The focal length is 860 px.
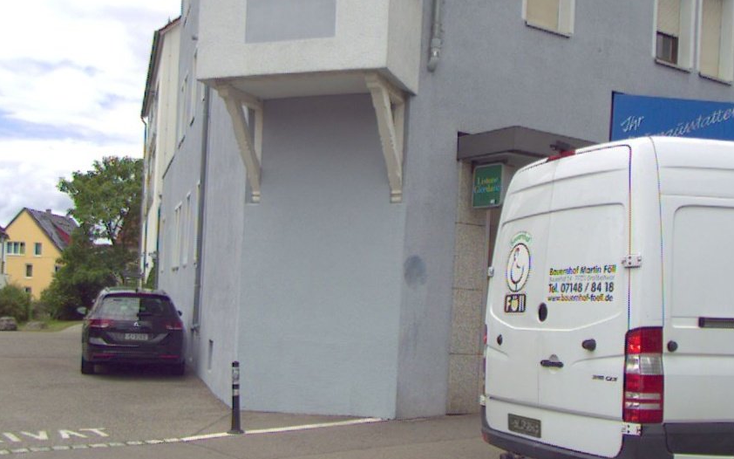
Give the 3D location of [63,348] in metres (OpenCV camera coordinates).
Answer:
(-6.47, 2.41, 17.62)

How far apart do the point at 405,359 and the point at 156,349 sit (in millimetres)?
5235

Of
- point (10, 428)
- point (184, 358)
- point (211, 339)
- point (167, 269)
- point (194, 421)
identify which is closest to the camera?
point (10, 428)

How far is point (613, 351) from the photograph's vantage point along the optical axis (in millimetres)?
5587

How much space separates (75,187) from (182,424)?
46114 millimetres

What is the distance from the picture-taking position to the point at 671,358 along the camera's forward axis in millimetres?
5565

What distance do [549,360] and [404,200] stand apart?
4.55 metres

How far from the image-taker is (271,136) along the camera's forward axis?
1107cm

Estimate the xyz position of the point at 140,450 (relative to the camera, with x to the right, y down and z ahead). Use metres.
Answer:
(-2.12, 1.98, 7.75)

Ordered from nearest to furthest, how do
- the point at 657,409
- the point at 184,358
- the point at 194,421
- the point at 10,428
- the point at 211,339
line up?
the point at 657,409 → the point at 10,428 → the point at 194,421 → the point at 211,339 → the point at 184,358

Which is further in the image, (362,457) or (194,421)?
(194,421)

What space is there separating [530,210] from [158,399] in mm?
6473

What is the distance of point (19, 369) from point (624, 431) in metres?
10.9

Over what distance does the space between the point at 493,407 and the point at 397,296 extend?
146 inches

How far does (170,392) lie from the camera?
1189 cm

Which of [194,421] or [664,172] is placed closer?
[664,172]

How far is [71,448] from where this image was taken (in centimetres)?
766

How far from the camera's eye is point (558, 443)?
6051 millimetres

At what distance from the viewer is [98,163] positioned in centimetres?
5495

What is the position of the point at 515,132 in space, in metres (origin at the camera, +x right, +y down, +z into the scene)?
(1.69, -1.06, 10.28)

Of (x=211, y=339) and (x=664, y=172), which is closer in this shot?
(x=664, y=172)

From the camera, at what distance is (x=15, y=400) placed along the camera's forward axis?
33.9 ft

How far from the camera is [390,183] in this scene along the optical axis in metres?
10.6
